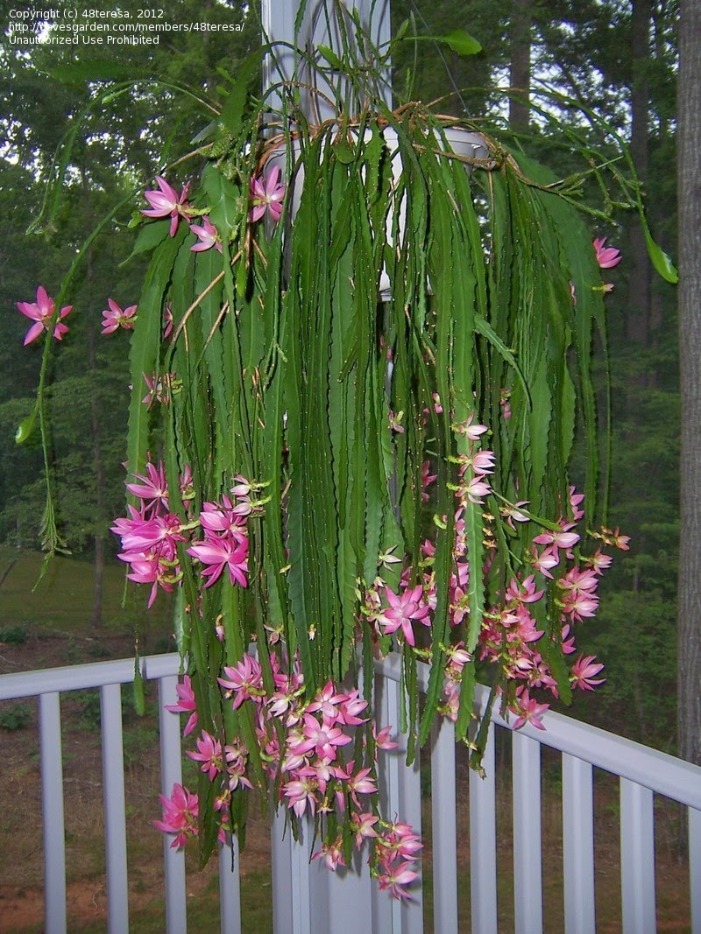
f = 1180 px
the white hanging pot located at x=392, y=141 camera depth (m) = 1.35
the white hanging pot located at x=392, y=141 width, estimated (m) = 0.23
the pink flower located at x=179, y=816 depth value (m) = 1.45
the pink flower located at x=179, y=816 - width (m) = 0.05
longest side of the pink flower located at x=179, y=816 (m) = 0.08
